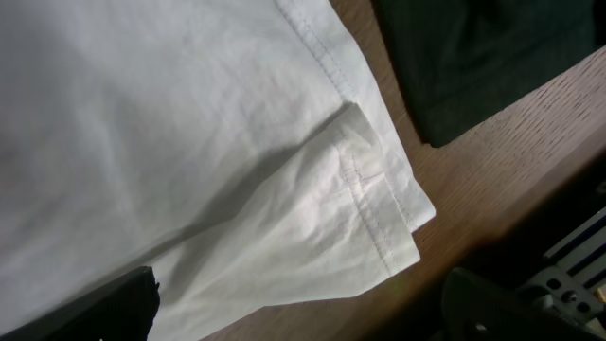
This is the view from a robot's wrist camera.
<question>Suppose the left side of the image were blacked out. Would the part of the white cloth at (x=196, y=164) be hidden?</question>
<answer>yes</answer>
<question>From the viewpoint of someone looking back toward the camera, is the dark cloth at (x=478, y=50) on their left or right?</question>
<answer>left</answer>
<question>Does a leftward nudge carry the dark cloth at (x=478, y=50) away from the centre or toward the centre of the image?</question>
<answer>toward the centre</answer>
